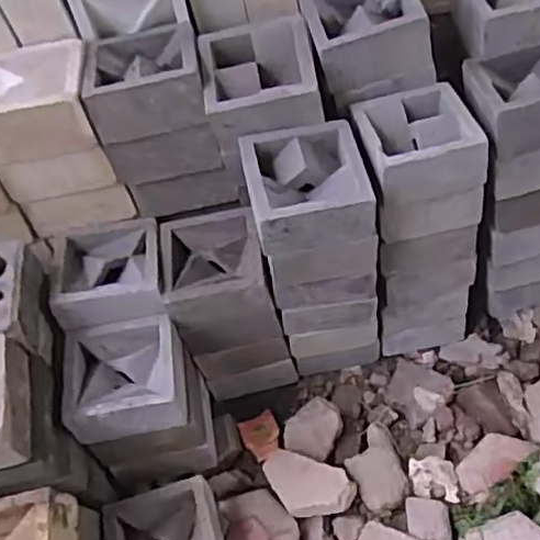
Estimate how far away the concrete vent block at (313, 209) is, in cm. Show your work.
Edge pixels: (249, 198), (368, 175)
Real size ~ 21.8 cm
Size in pixels = sqrt((368 - 249)**2 + (198 - 175)**2) = 121 px
Focal length ~ 680 px
Depth = focal length * real size / size in pixels = 680 * 21.8 / 121 = 122.5 cm
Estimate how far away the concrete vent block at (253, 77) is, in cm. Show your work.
Edge pixels: (208, 33), (234, 155)
Real size ~ 22.4 cm
Size in pixels = sqrt((234 - 208)**2 + (155 - 33)**2) = 125 px
Depth = focal length * real size / size in pixels = 680 * 22.4 / 125 = 121.9 cm
